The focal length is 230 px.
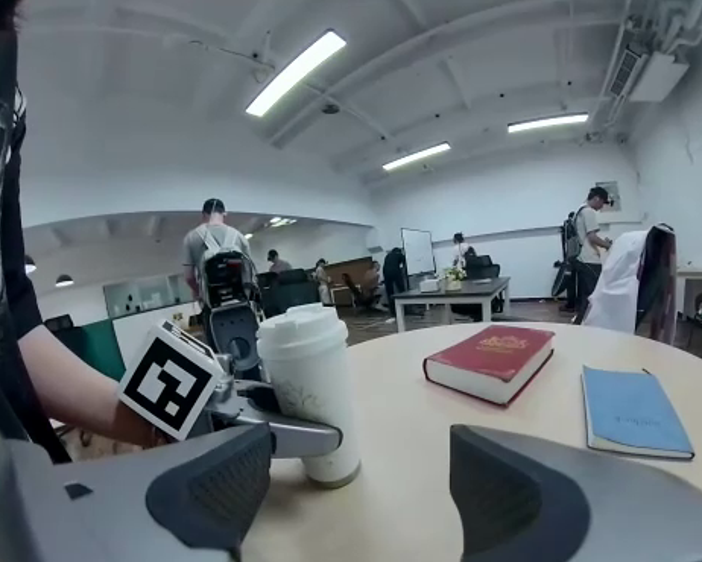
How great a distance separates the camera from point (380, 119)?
11.733 ft

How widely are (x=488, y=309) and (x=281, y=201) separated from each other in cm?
353.8

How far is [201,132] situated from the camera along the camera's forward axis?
9.099 ft

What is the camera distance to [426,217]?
517.4 cm

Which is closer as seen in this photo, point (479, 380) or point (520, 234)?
point (479, 380)

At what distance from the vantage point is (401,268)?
4.54 m

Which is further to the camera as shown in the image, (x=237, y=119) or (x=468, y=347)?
(x=237, y=119)

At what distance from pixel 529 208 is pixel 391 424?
5.19 metres

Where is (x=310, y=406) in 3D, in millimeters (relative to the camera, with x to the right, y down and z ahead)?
(-37, 112, 186)

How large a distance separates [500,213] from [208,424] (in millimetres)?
5352

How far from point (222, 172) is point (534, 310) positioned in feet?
18.27

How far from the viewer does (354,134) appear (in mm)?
3926

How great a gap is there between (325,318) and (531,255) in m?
5.24

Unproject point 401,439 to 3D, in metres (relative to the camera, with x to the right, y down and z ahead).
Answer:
(0.072, 0.220, 0.270)

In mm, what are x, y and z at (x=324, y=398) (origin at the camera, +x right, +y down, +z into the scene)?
(-25, 107, 191)

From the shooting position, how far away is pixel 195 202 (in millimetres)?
2736

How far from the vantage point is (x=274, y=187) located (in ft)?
12.13

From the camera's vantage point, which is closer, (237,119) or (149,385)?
(149,385)

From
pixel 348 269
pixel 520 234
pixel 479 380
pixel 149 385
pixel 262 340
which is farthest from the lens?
pixel 348 269

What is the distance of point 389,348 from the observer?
67.4cm

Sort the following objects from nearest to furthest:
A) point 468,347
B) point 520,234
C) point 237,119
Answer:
point 468,347
point 237,119
point 520,234

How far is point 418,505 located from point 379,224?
19.779 feet

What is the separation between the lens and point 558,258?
3609 millimetres
